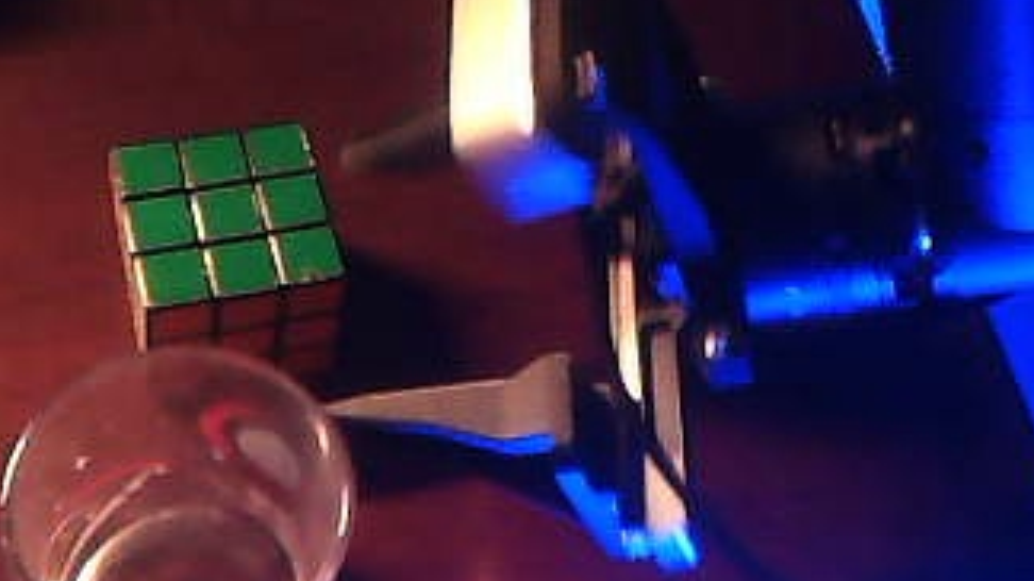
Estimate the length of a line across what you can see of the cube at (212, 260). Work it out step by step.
Real size ≈ 5.9 cm
Edges: (127, 273), (335, 243)
Apparent size = √((335 - 127)² + (273 - 243)²) = 210 px
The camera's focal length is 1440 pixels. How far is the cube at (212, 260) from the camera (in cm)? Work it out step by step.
Depth = focal length · real size / apparent size = 1440 · 5.9 / 210 = 40.5 cm
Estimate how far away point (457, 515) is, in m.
0.448
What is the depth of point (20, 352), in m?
0.449
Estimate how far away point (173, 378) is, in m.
0.357
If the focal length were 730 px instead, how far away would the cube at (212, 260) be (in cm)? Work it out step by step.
Depth = focal length · real size / apparent size = 730 · 5.9 / 210 = 20.5 cm
